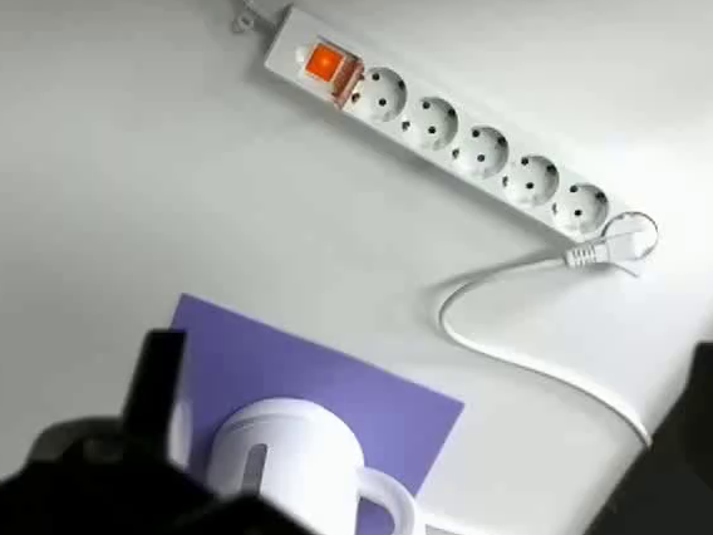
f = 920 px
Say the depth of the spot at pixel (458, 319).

It's about 77.0 cm away.

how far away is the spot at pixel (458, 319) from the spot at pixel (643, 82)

My estimate is 23.0 cm.

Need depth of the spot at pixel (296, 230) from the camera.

About 74.4 cm from the camera.

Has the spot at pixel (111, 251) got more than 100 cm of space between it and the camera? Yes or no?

No

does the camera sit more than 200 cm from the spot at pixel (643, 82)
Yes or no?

No

